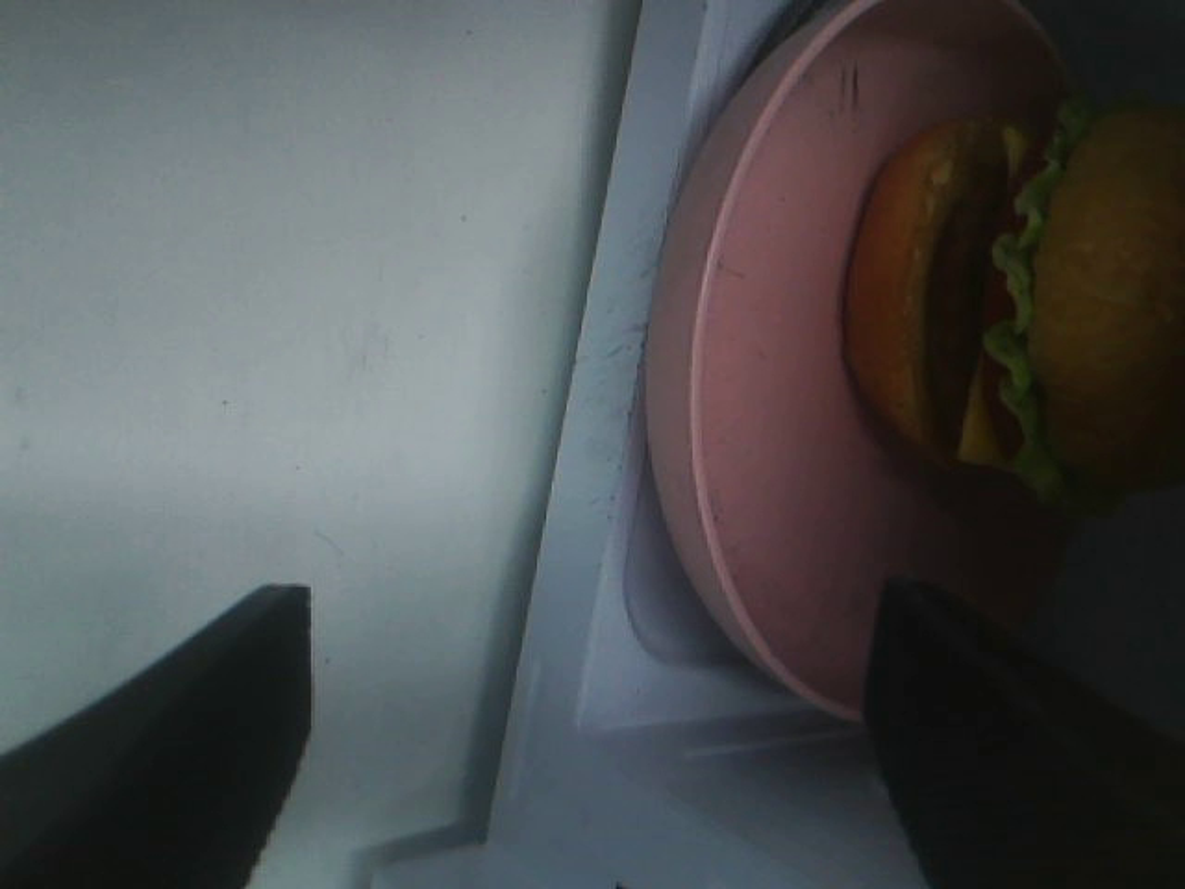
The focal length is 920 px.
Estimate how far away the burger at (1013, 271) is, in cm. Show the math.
Real size ≈ 10.3 cm
Endpoints: (1013, 123), (1013, 475)
Size in pixels = 475 − 123 = 352 px
Depth = focal length × real size / size in pixels = 920 × 10.3 / 352 = 26.9 cm
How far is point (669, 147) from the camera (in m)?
0.249
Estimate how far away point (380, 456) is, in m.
0.256
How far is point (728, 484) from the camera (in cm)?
27.5
